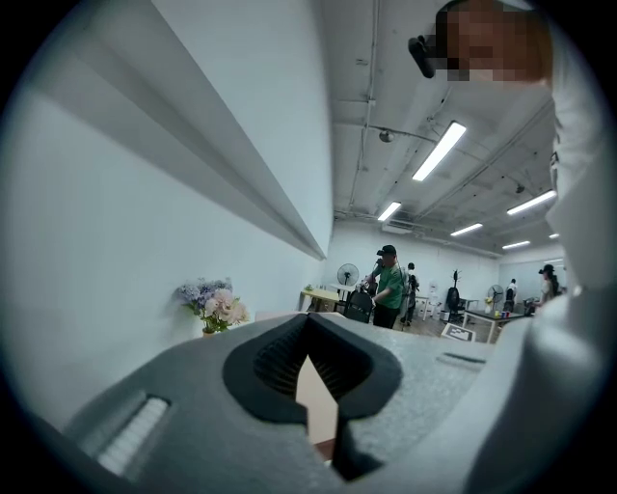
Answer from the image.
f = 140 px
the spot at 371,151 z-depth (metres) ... 2.2
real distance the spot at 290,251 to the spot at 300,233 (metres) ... 0.2
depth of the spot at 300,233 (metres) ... 1.5
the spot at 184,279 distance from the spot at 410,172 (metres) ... 3.7
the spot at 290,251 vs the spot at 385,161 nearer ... spot at 290,251
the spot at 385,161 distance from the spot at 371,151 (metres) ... 0.4
